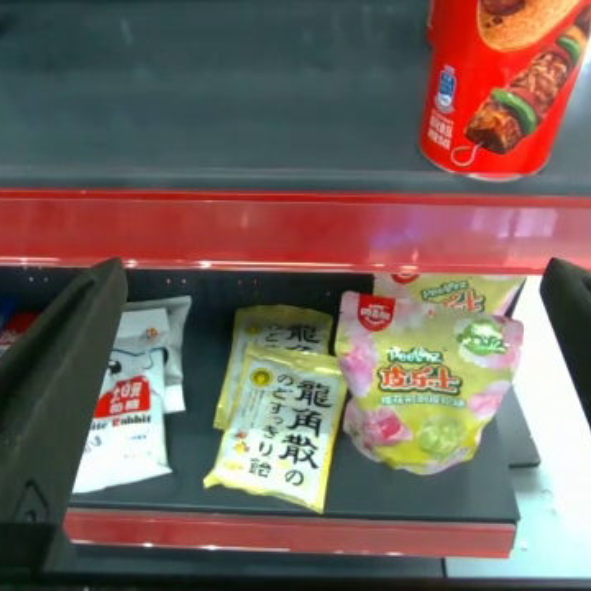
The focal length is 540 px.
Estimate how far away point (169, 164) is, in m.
0.27
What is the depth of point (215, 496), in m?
0.58
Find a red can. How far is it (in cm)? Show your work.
Position in the image: (504, 73)
Edge pixels: (430, 78), (571, 91)
Span in the image = sqrt((571 - 430)**2 + (91 - 78)**2) = 142 px
Physical span ~ 6.2 cm
Depth = focal length * physical span / span in the image = 540 * 6.2 / 142 = 23.6 cm
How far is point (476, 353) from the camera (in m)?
0.51
